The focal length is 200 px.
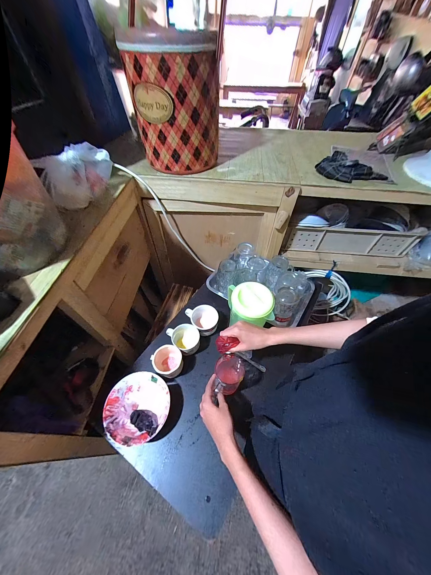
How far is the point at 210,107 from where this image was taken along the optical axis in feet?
2.091

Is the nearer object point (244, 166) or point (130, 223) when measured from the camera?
point (244, 166)

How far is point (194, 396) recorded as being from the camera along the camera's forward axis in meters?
0.557

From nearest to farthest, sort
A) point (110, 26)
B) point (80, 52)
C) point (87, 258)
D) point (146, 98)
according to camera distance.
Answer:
point (87, 258), point (146, 98), point (110, 26), point (80, 52)

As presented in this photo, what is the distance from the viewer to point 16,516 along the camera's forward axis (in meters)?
0.931

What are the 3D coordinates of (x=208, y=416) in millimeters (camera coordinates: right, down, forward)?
(-14, 266, 418)

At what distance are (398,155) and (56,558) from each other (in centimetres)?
230.4

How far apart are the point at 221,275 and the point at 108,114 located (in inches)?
37.03

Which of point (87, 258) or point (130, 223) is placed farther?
point (130, 223)

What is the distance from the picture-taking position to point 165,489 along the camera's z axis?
1.469 ft

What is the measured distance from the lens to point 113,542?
0.880m

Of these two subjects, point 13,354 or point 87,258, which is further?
point 87,258

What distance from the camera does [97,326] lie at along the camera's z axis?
0.592 metres

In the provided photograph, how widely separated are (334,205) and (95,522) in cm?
186.2

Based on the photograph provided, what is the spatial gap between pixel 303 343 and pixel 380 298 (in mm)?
1406

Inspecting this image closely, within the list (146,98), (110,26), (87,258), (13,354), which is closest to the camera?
(13,354)

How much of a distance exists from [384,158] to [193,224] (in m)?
0.913

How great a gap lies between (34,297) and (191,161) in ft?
2.019

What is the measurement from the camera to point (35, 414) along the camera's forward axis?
50.3 centimetres

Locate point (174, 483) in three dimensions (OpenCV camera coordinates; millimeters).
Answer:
(-92, 439, 455)

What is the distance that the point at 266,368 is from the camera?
0.609m

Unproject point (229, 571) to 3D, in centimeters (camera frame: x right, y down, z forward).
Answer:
(5.6, 114.7, 82.1)

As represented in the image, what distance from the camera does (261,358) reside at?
0.626 m
